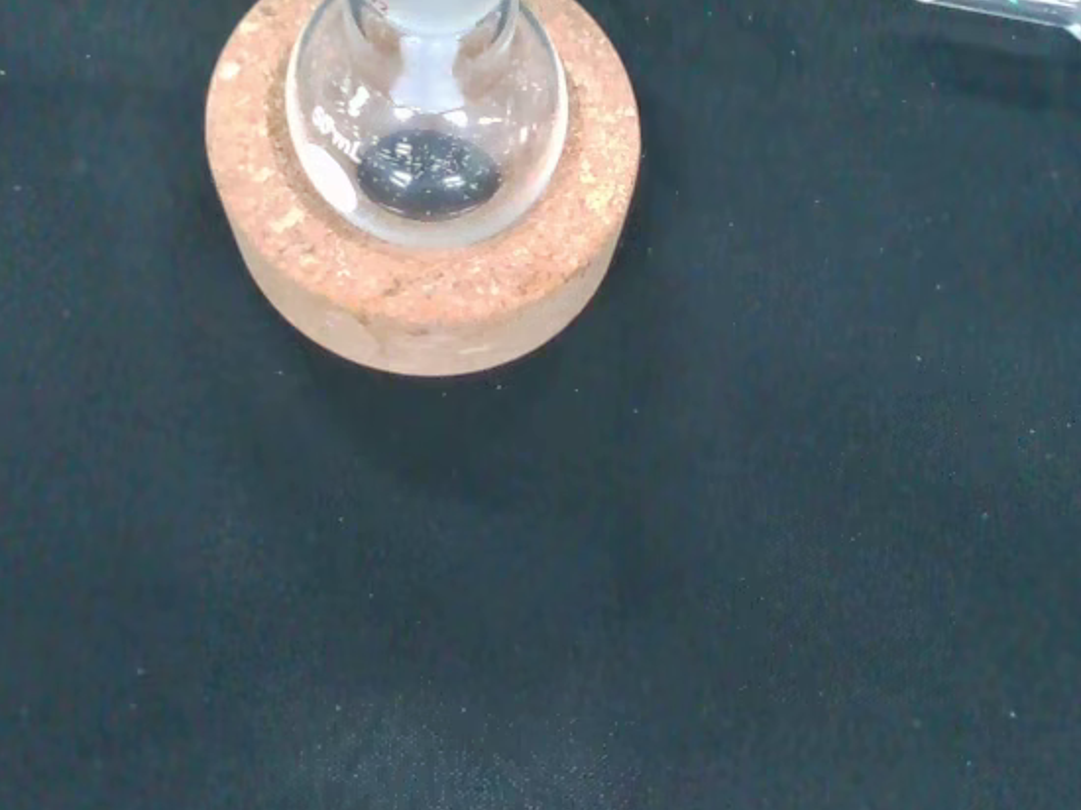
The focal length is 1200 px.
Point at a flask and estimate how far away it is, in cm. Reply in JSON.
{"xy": [427, 144], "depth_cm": 21.0}
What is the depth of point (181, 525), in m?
0.22
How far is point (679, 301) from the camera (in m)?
0.24
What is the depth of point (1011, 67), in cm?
27.0
